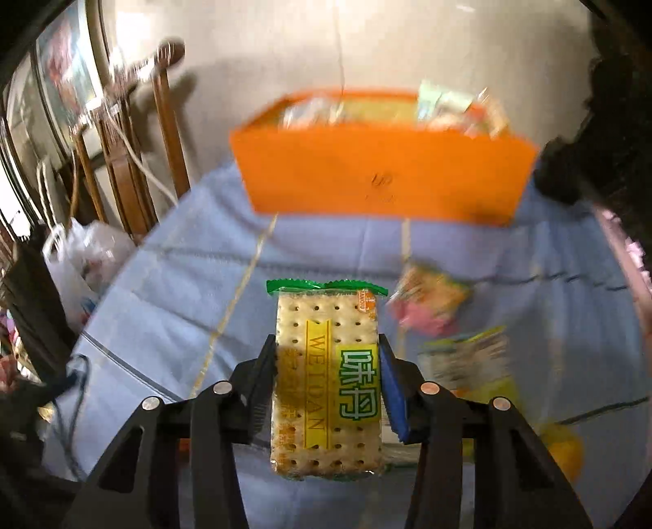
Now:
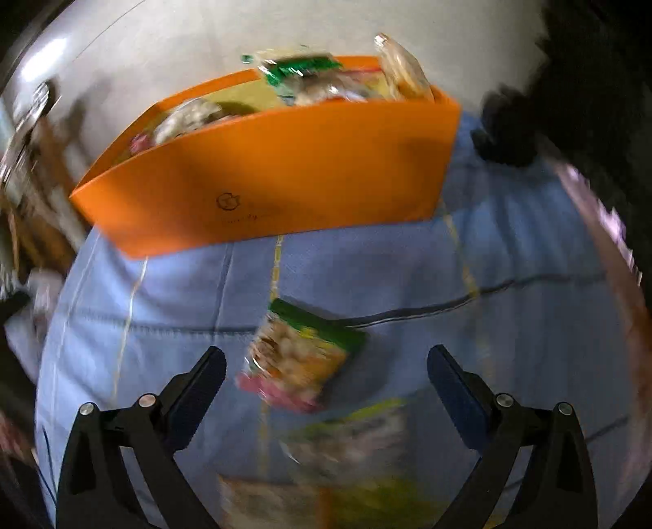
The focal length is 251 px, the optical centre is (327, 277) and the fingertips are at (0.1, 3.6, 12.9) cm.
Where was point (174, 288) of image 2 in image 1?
[312, 240]
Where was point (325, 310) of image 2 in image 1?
[445, 270]
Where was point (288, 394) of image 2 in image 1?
[430, 315]
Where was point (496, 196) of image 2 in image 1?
[550, 221]
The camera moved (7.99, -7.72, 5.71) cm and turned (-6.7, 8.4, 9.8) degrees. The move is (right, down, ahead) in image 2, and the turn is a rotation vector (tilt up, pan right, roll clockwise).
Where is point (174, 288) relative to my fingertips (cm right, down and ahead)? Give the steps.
Match in image 1: (312, 240)
Lens distortion: too large to triangulate
Estimated depth: about 20.7 cm
Right of the camera: about -14.6 cm
Down from the camera: about 1.1 cm
From the fingertips = (right, down, depth) - fingertips = (-14.6, 1.1, 20.7) - (0.1, 3.6, 12.9) = (-14.7, -2.5, 7.8) cm
Between the fingers? no
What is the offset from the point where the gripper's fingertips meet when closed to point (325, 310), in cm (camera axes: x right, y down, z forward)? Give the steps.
Match in image 1: (445, 270)
Lens distortion: small
Corrected for the turn = (445, 270) rotated by (6.7, -8.4, -9.8) degrees = (399, 225)
Parallax in y = 225 - 310 = -85 px
Pixels from centre = 225 - 277 = -52 px
Depth = (focal length * move down - pixels from centre * move ahead) / parallax = (251 * (-7.72) - (-52) * 5.71) / (-85) = (-1937.72 - (-296.92)) / (-85) = -1640.8 / (-85) = 19.3 cm
Right of the camera = (x - centre x) * depth / focal length = (325 - 327) * 19.3 / 251 = -0.2 cm
Down from the camera = (y - centre y) * depth / focal length = (310 - 277) * 19.3 / 251 = 2.5 cm
From the fingertips = (right, down, depth) - fingertips = (-0.2, 2.5, 19.3) - (0.1, 3.6, 12.9) = (-0.3, -1.1, 6.4) cm
Between the fingers? no
